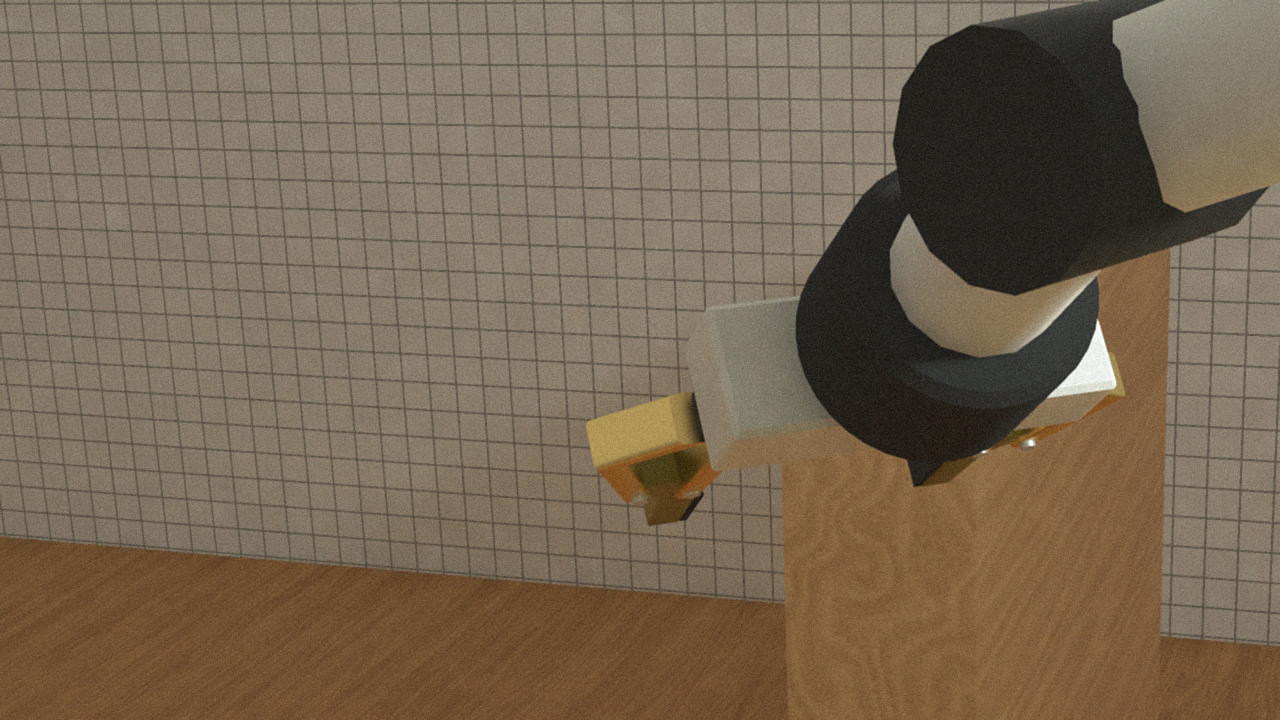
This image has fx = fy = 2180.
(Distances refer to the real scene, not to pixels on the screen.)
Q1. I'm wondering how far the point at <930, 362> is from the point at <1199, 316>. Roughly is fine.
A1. 6 feet

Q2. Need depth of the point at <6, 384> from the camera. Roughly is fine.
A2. 10 feet

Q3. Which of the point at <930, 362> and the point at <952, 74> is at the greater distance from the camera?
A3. the point at <930, 362>

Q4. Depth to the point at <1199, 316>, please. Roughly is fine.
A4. 8 feet

